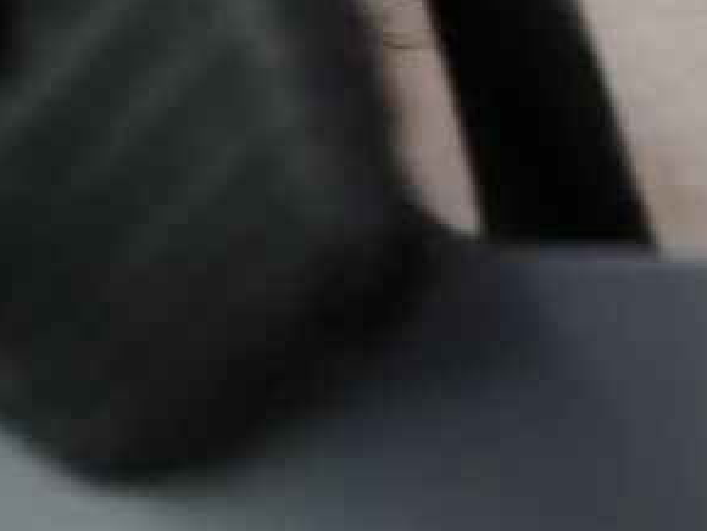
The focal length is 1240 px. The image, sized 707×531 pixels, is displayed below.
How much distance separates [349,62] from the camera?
0.139 feet

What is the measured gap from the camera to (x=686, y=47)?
1.629 feet

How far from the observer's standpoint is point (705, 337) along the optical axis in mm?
59

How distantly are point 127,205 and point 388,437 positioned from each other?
0.048ft

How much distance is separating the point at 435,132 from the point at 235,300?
412 mm

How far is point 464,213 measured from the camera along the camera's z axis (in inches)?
16.82

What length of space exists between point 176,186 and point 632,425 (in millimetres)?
24

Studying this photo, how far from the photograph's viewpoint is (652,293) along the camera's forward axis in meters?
0.055

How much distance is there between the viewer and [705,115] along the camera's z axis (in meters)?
0.472

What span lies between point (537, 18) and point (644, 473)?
5.3cm

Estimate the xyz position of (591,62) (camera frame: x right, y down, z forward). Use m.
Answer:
(0.019, -0.016, 0.097)

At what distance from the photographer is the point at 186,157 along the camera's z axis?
0.041m

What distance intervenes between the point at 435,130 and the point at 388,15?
1.97 inches

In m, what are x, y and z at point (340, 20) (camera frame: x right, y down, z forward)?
(0.000, -0.008, 0.043)

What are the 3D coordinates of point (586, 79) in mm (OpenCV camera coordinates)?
(18, -15, 97)

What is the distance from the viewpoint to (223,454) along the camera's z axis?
0.046 metres

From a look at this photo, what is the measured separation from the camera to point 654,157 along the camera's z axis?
45.5cm
